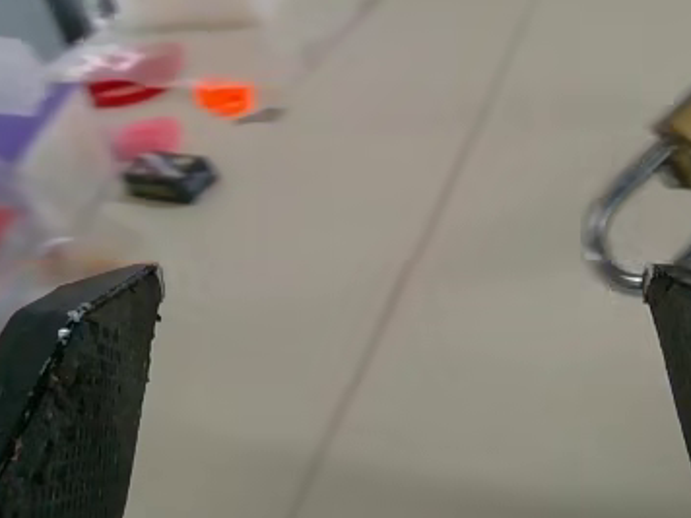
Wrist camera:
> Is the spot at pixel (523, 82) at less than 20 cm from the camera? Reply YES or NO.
NO
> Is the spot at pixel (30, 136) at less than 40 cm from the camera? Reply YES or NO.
YES
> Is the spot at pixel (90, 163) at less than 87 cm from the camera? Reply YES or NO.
YES
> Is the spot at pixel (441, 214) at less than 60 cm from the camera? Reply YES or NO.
YES
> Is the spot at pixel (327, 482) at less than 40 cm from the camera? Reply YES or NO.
YES
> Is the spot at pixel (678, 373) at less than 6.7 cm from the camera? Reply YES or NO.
NO
